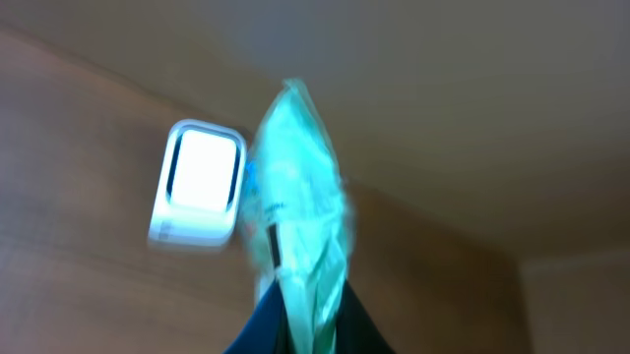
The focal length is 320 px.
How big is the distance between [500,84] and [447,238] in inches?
15.23

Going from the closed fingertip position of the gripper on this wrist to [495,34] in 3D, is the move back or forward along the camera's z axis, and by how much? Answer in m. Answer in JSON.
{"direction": "forward", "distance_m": 0.191}

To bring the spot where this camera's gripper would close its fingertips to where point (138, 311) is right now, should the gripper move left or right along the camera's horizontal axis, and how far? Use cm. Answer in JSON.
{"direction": "left", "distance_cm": 18.4}

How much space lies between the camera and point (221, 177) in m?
0.361

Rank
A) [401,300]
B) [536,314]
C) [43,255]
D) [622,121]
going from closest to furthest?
[43,255] → [622,121] → [401,300] → [536,314]

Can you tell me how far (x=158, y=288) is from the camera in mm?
355

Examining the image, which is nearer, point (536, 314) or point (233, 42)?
point (233, 42)

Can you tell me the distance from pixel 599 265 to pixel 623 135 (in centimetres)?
38.0

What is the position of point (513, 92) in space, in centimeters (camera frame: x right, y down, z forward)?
(21.4, -8.9, 33.6)

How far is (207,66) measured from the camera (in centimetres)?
37.8

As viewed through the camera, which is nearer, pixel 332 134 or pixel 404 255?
pixel 332 134

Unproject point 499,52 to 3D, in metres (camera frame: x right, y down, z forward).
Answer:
(0.178, -0.117, 0.300)

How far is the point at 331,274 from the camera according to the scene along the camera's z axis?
0.077 m

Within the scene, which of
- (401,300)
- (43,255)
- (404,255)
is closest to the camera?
(43,255)

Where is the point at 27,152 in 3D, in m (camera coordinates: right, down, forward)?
(-0.312, -0.026, 0.346)

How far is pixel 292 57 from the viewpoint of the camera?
346mm

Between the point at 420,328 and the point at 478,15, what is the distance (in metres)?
0.455

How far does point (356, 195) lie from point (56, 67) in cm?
46.6

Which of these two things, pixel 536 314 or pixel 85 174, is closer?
pixel 85 174

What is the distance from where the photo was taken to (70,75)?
403 mm

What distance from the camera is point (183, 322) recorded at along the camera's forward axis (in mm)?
353

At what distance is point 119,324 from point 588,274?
2.580ft

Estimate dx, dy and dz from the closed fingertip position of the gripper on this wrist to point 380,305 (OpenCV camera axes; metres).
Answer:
(0.106, 0.165, 0.397)

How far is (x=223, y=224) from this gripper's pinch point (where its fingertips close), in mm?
283

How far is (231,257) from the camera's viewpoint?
0.409m

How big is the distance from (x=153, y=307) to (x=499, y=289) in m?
0.645

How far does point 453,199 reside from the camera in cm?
53.8
